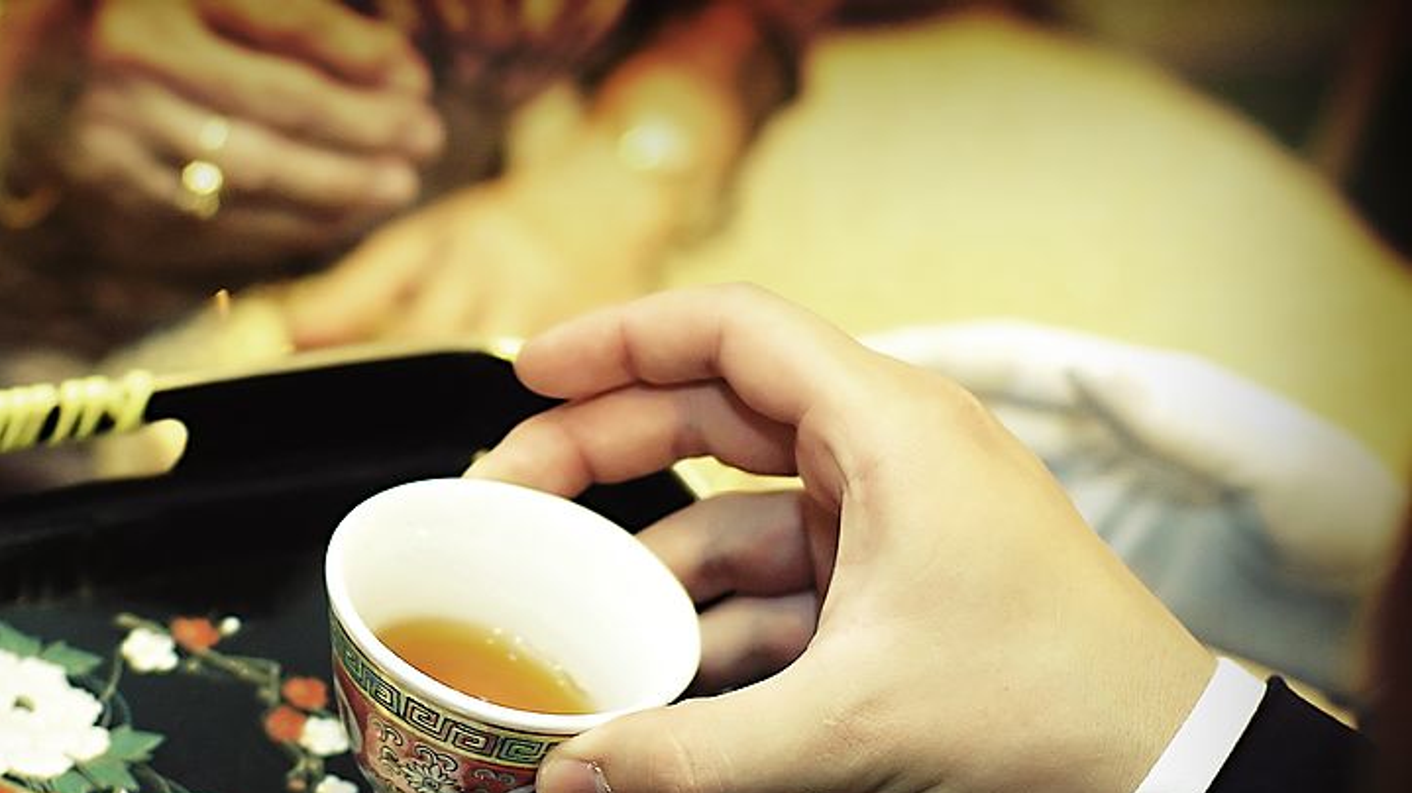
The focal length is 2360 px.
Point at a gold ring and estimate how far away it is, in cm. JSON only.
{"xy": [205, 171], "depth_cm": 57.7}
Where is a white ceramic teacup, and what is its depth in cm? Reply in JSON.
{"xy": [511, 595], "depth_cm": 43.3}
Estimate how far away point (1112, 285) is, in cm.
64.2
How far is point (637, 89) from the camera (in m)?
0.637
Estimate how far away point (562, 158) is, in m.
0.627
